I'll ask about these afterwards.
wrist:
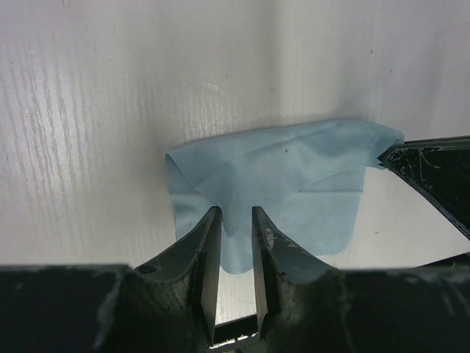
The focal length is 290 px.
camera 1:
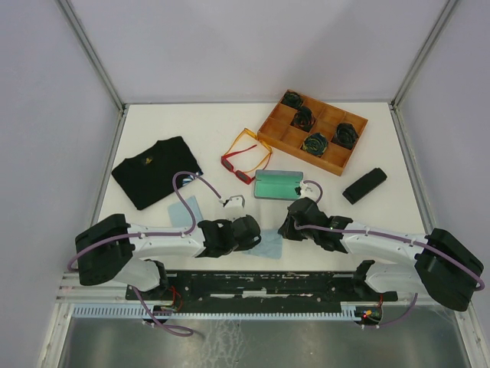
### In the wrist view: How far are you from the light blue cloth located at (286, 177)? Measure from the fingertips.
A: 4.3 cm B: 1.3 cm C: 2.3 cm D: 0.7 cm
A: 4.3 cm

